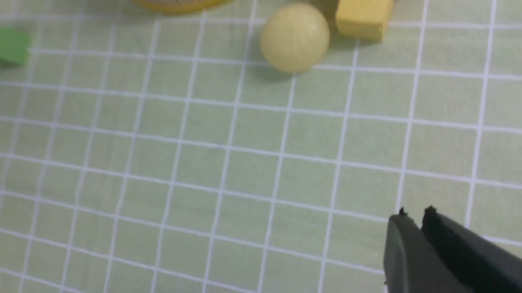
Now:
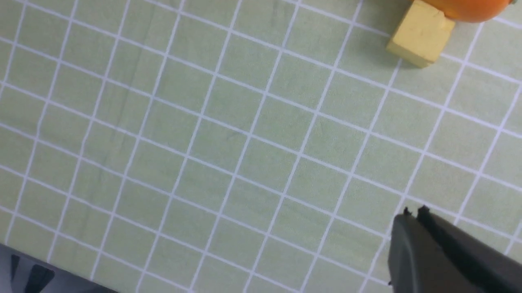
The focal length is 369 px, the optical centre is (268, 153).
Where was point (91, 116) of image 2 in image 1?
[83, 166]
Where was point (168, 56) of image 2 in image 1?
[144, 96]
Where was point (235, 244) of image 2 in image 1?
[234, 267]
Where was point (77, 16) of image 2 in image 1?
[67, 84]
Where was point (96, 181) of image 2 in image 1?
[92, 228]
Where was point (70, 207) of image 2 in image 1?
[71, 259]
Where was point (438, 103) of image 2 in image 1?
[409, 68]
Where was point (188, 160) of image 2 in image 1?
[174, 186]
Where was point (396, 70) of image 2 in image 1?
[356, 50]
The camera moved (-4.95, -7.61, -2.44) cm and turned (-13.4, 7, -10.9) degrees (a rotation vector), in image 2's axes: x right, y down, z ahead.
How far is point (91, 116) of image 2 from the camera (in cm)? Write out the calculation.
Match in image 1: (83, 166)
Lens distortion: small
Corrected for the turn = (83, 166) rotated by (13.4, -7, 10.9) degrees = (25, 33)
Disparity in y = 33 - 116 = -83 px
Pixels from centre = 33 - 153 = -120 px
Depth = (focal length * move down - pixels from centre * move ahead) / disparity = (369 * (-7.61) - (-120) * (-2.44)) / (-83) = (-2808.09 - 292.8) / (-83) = -3100.89 / (-83) = 37.4 cm
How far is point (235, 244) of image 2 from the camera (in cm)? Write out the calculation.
Match in image 1: (234, 267)
Lens distortion: small
Corrected for the turn = (234, 267) rotated by (13.4, -7, 10.9) degrees = (178, 167)
Disparity in y = 167 - 244 = -77 px
Pixels from centre = 167 - 153 = 14 px
Depth = (focal length * move down - pixels from centre * move ahead) / disparity = (369 * (-7.61) - 14 * (-2.44)) / (-77) = (-2808.09 - (-34.16)) / (-77) = -2773.93 / (-77) = 36.0 cm
